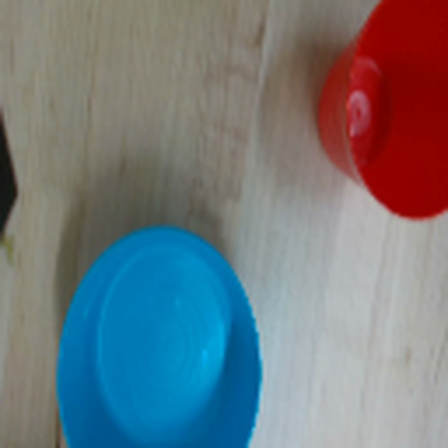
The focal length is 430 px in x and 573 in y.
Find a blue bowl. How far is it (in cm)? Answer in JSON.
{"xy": [162, 344], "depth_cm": 28.8}
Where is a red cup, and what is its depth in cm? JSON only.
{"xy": [393, 127], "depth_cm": 28.3}
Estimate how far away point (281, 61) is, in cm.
28.2
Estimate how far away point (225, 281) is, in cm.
28.0
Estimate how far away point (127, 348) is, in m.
0.286
